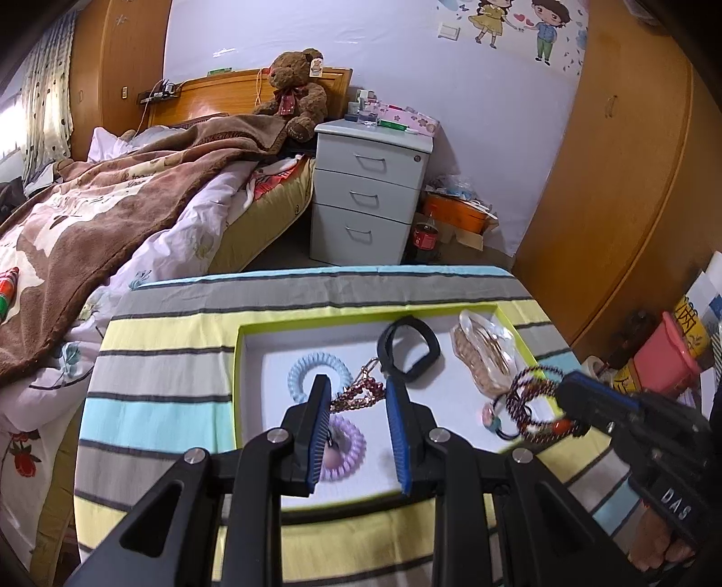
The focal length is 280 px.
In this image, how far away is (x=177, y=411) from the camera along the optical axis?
0.186 metres

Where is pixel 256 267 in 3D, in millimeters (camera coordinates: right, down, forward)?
(-403, -171, 1053)

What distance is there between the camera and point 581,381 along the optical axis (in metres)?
0.107

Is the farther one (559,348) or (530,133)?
(530,133)

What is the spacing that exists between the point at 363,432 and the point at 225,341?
0.152 meters

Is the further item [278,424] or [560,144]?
[560,144]

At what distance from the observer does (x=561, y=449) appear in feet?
0.665

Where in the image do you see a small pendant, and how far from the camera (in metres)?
(494, 422), 0.210 metres

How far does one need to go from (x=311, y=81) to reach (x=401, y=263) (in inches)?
34.69

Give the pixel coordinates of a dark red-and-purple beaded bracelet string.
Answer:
[533,402]

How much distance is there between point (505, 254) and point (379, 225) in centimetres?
84.2

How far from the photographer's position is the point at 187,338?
0.238 metres

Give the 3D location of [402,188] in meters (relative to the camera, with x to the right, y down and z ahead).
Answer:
(0.155, -0.418, 0.883)

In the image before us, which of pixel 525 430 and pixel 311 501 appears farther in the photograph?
pixel 311 501

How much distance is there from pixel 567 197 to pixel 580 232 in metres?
0.227

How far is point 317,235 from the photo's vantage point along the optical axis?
108.8 centimetres

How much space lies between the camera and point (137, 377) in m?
0.196

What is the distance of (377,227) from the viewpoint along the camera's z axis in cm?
101.0

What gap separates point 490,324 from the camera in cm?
26.1
